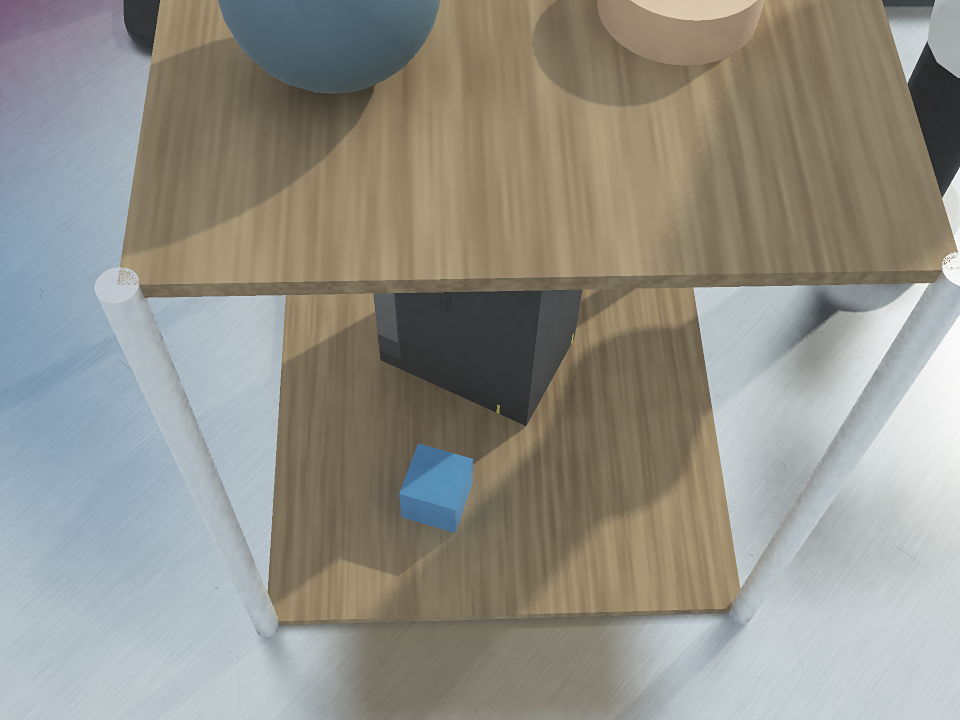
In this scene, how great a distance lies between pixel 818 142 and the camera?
356mm

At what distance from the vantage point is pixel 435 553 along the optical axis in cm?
59.9

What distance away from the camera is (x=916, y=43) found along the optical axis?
2.641ft

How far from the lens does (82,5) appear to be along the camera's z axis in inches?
31.86

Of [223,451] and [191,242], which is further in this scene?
[223,451]

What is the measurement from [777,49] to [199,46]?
7.37 inches

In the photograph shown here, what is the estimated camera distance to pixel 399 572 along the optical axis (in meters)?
0.594

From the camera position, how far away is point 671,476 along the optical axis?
2.049ft

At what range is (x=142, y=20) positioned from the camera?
78.9 cm

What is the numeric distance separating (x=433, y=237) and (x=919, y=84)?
378mm

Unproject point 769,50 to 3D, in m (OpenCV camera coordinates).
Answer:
(0.094, -0.101, 0.376)

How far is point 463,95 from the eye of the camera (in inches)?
14.32

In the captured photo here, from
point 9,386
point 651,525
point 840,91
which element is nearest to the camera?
point 840,91

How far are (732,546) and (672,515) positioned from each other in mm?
35

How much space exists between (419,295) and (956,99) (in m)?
0.292

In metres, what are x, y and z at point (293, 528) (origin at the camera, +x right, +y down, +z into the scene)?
(-0.097, 0.088, 0.605)

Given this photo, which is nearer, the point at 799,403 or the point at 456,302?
the point at 456,302
